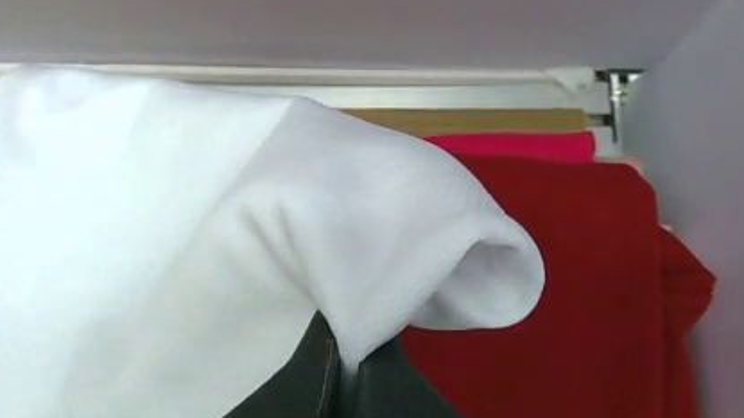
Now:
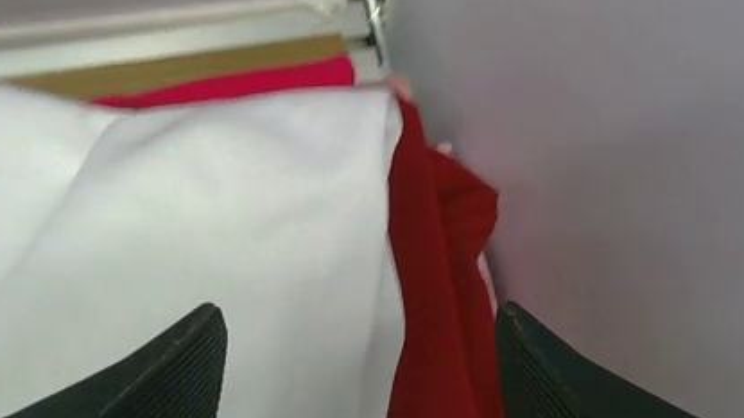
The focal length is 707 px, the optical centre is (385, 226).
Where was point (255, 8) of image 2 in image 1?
[509, 77]
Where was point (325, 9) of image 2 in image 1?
[571, 86]
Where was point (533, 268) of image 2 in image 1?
[736, 359]
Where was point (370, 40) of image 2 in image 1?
[608, 119]
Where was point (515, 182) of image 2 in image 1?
[728, 274]
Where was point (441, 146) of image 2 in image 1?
[664, 226]
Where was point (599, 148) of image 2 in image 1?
out of view
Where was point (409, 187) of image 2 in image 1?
[635, 257]
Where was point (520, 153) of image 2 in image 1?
[742, 247]
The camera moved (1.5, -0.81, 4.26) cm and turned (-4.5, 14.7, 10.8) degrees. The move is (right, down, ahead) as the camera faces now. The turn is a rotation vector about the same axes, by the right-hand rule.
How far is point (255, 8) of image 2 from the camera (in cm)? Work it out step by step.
In image 1: (509, 77)
Lens distortion: small
Without the rotation = (509, 77) rotated by (4.5, -14.7, -10.8) degrees = (292, 15)
Parallax in x = 292 − 255 = 37 px
Pixels from centre = 292 − 385 = -93 px
Depth = (focal length × move right − pixels from centre × move ahead) / parallax = (707 × 1.5 − (-93) × 4.26) / 37 = (1060.5 − (-396.18)) / 37 = 1456.68 / 37 = 39.4 cm
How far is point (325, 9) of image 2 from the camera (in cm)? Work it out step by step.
In image 1: (571, 86)
Lens distortion: small
Without the rotation = (571, 86) rotated by (4.5, -14.7, -10.8) degrees = (354, 17)
Parallax in x = 354 − 325 = 29 px
Pixels from centre = 354 − 385 = -31 px
Depth = (focal length × move right − pixels from centre × move ahead) / parallax = (707 × 1.5 − (-31) × 4.26) / 29 = (1060.5 − (-132.06)) / 29 = 1192.56 / 29 = 41.1 cm
